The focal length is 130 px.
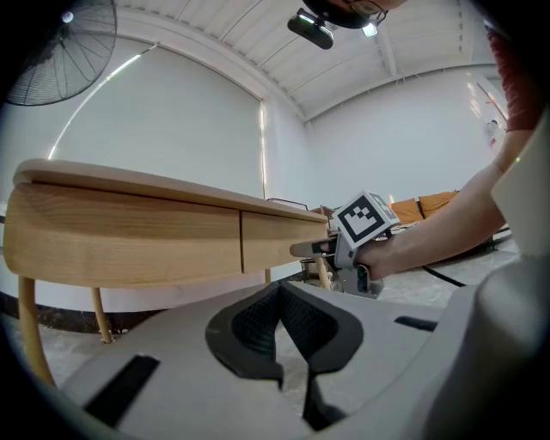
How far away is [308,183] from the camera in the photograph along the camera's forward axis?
5.806 ft

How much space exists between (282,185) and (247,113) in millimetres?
1144

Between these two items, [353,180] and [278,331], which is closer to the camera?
[278,331]

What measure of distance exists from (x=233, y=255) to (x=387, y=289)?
957mm

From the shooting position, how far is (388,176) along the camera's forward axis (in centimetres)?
142.0

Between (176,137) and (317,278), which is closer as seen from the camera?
(176,137)

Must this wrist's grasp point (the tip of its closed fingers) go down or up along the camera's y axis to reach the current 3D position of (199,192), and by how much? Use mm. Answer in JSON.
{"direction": "up", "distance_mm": 85}

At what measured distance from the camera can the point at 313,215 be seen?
38.4 centimetres

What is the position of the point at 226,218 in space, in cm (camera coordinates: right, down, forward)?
(-8.2, 0.3, 20.8)

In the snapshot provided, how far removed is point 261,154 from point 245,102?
0.875m

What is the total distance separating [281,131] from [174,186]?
5.837 ft

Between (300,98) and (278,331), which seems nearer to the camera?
(278,331)

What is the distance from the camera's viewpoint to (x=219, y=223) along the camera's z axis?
19.7cm

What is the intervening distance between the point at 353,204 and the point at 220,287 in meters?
0.712

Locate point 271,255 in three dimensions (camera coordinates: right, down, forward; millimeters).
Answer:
(-9, 82, 266)

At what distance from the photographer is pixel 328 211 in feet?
4.255

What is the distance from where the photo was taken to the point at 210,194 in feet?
0.555

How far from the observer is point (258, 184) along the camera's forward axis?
1306 millimetres

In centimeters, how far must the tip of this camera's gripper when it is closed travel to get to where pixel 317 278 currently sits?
122.5

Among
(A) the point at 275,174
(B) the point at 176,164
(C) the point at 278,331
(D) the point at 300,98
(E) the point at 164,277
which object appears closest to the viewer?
(E) the point at 164,277

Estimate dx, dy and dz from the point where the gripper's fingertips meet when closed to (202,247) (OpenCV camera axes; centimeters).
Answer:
(-11.4, -0.8, 6.1)

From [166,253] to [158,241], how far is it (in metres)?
0.018

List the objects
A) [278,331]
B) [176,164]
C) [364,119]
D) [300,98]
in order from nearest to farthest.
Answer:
[278,331] < [176,164] < [364,119] < [300,98]

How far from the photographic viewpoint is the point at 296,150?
1709mm

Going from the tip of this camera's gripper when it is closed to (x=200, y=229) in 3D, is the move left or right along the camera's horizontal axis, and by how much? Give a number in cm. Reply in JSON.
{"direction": "left", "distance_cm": 11.8}

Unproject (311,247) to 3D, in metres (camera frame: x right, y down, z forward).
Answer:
(0.064, 0.055, 0.227)

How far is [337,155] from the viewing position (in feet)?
6.350
